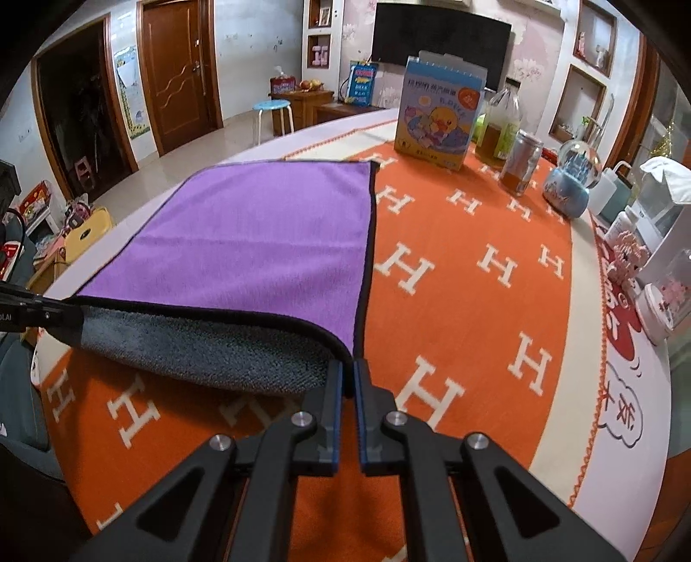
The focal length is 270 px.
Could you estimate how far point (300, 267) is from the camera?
0.224 metres

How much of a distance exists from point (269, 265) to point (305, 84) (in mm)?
2537

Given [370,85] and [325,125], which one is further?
[370,85]

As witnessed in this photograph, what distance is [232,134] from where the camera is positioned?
7.701 ft

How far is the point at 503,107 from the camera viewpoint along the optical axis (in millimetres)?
334

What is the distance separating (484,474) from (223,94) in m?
3.803

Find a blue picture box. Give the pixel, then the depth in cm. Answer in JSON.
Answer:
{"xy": [440, 116], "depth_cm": 32.1}

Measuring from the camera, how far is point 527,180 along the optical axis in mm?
339

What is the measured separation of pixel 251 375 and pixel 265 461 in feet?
0.252

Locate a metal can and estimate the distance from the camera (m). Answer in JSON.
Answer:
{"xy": [521, 162], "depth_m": 0.319}

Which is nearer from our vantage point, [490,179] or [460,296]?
[460,296]

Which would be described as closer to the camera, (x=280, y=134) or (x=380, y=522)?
(x=380, y=522)

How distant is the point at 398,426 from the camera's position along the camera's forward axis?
7.0 cm

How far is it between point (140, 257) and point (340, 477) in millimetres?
283

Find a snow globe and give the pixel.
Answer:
[570, 181]

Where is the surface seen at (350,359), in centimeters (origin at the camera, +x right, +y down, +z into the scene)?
(0.2, 2.8, 11.9)

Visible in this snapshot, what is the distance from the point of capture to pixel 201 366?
12.9cm

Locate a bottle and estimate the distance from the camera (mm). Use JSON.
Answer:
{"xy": [499, 125], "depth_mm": 359}

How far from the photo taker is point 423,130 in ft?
1.160

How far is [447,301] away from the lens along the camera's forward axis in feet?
0.719

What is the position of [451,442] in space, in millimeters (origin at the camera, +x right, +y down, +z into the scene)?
(32, 44, 68)
